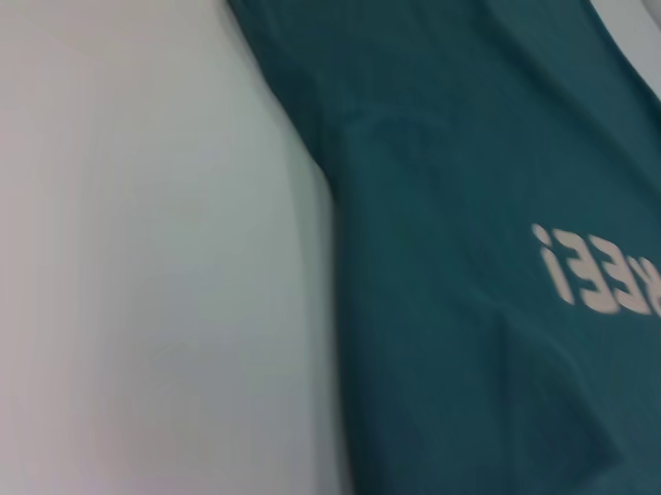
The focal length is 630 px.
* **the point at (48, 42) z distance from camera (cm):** 21.3
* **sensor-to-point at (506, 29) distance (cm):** 46.1
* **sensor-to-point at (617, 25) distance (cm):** 68.8
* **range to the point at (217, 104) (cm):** 25.3
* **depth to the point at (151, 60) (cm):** 24.0
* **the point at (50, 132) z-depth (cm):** 19.9
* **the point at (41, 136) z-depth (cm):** 19.6
